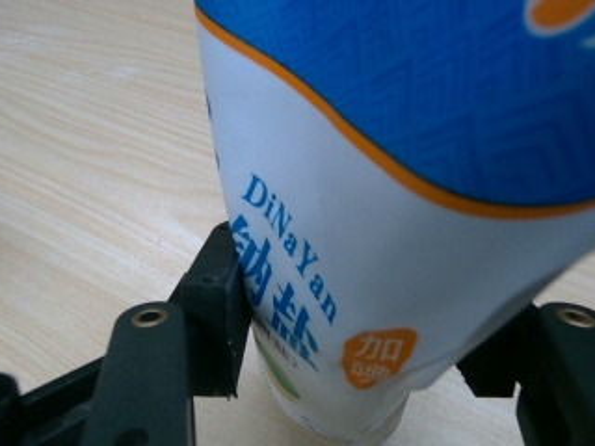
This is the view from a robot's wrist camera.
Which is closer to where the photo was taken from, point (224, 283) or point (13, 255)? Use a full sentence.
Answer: Looking at point (224, 283) and point (13, 255), what sits nearer the lens is point (224, 283).
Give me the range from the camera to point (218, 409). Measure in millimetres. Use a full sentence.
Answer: From the look of it, point (218, 409) is 158 millimetres from the camera.
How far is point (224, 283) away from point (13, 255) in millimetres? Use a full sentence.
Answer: The direct distance between point (224, 283) and point (13, 255) works out to 180 millimetres.
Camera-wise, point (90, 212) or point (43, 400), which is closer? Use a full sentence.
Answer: Between point (90, 212) and point (43, 400), the lens is nearest to point (43, 400).
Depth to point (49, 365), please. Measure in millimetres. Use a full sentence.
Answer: From the viewpoint of this photo, point (49, 365) is 167 millimetres away.
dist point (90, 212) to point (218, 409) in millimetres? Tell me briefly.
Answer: Point (90, 212) and point (218, 409) are 128 millimetres apart.
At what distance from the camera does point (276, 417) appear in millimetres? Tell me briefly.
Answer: Measured from the camera, point (276, 417) is 156 millimetres away.
